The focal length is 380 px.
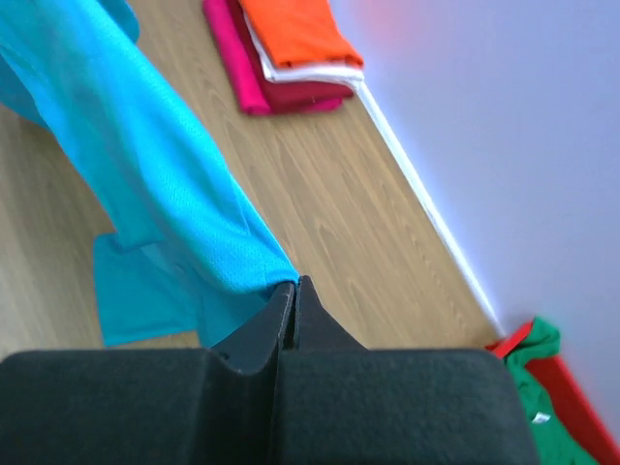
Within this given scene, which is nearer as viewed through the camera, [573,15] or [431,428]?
[431,428]

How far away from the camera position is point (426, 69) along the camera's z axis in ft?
2.287

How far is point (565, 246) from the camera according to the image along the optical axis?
58.4 cm

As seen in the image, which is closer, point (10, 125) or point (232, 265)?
point (232, 265)

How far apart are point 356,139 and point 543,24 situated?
1.153 ft

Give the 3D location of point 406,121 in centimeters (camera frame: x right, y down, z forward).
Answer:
(19.0, -22.9, 77.0)

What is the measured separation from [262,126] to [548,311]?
1.939 ft

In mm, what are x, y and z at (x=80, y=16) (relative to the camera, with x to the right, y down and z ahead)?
(-95, -89, 154)

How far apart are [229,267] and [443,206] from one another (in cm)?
68.5

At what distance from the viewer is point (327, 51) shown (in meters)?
0.688

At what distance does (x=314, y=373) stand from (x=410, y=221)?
2.386ft

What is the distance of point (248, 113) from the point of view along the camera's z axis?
26.91 inches

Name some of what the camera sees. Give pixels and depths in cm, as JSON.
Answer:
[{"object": "teal cloth", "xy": [146, 194], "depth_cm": 14.7}]

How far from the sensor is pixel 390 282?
0.662 metres

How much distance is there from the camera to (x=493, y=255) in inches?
27.32

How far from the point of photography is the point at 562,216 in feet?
1.885

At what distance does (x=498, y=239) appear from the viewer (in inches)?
26.65

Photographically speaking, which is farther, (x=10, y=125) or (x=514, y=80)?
(x=514, y=80)
